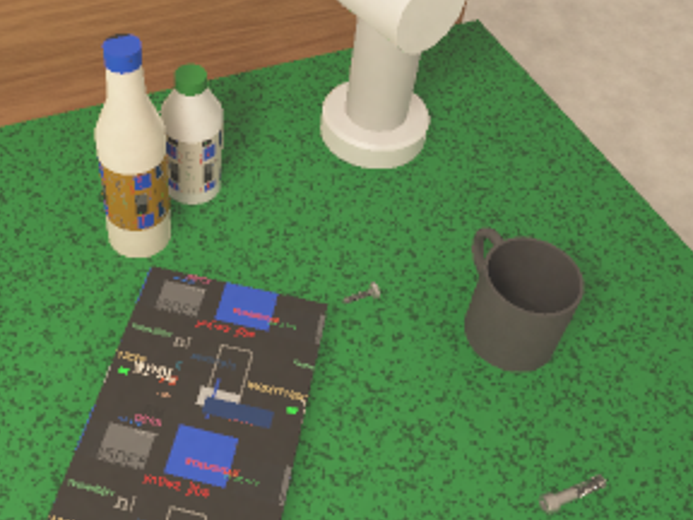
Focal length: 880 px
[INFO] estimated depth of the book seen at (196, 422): 702 millimeters
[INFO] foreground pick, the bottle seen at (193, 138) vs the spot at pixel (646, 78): The bottle seen at (193, 138)
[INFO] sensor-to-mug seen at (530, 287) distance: 821 millimeters
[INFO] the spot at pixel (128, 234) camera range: 792 millimeters
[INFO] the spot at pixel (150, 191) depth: 755 millimeters
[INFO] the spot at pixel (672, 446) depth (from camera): 766 millimeters
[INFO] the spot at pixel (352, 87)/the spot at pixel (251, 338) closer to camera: The spot at pixel (251, 338)
